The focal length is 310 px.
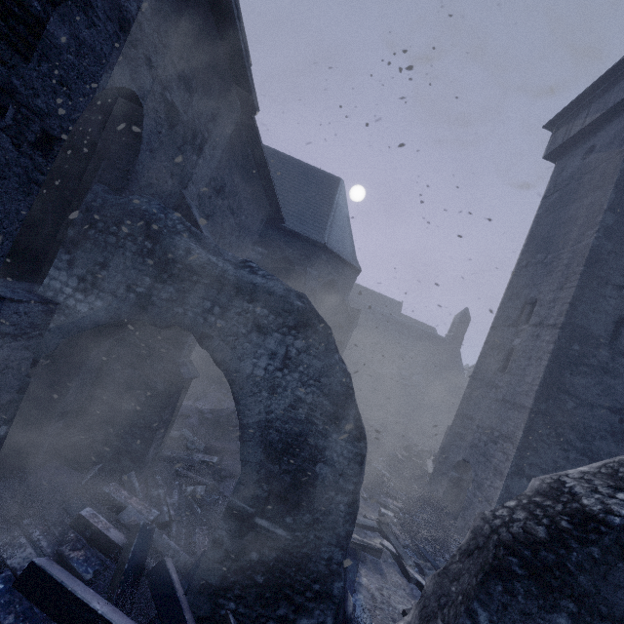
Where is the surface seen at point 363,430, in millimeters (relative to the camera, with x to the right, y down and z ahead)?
(590, 1365, 3596)

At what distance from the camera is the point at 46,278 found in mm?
3996

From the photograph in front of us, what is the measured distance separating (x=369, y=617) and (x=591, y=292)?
30.0ft

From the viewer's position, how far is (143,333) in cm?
529

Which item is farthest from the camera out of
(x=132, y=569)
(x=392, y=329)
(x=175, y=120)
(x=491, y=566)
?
(x=392, y=329)

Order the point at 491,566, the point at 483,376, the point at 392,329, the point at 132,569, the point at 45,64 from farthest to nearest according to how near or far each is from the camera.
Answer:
the point at 392,329 → the point at 483,376 → the point at 132,569 → the point at 45,64 → the point at 491,566

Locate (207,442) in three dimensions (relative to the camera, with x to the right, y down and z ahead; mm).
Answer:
(-2417, 3002, 7195)

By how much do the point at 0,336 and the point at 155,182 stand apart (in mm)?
2766

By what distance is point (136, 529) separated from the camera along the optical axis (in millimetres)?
3652

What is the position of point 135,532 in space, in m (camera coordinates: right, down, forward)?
(-2.06, 2.57, 3.64)

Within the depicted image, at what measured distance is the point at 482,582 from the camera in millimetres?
2400

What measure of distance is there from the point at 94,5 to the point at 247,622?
630cm

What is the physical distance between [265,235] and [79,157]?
10.9 m

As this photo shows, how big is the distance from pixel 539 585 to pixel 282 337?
2.92m

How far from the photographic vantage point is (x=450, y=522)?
888 cm

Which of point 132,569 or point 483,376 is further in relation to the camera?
point 483,376

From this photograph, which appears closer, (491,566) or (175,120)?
(491,566)

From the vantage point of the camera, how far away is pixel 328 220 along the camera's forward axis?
1535cm

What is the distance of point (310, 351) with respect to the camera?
11.9 ft

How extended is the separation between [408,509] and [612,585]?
7466mm

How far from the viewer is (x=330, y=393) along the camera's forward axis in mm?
3529

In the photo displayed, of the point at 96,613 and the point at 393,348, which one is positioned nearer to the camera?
the point at 96,613

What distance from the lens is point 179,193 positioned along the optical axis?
5367 mm
